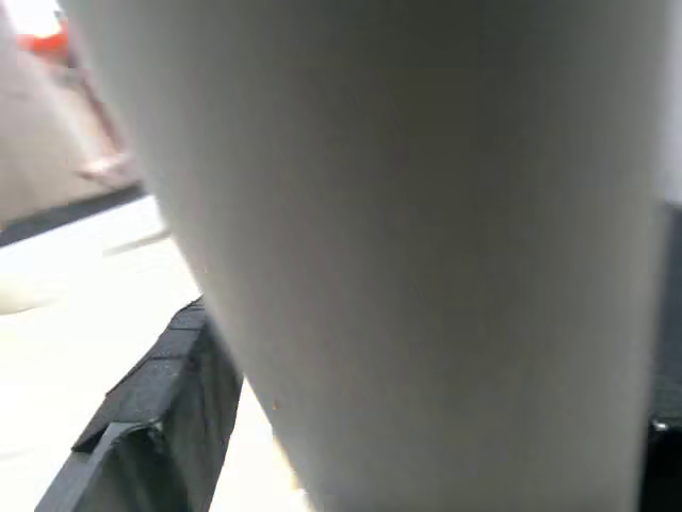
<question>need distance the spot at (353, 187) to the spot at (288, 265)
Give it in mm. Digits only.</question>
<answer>12</answer>
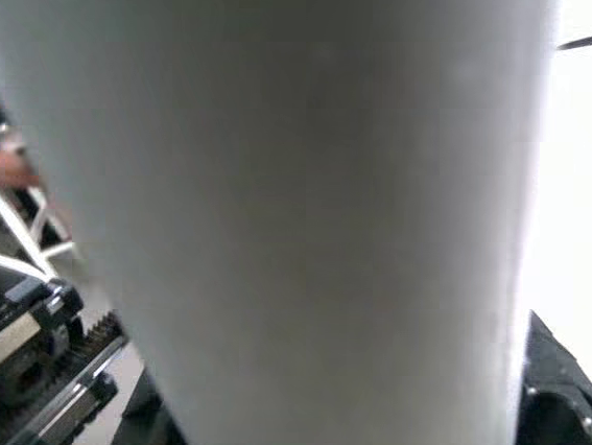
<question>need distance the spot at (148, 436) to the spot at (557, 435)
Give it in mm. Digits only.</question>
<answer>59</answer>
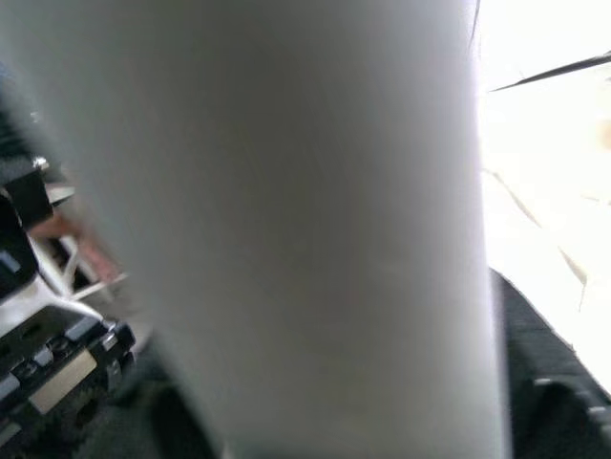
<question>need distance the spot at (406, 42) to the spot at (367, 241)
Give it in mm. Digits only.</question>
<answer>24</answer>
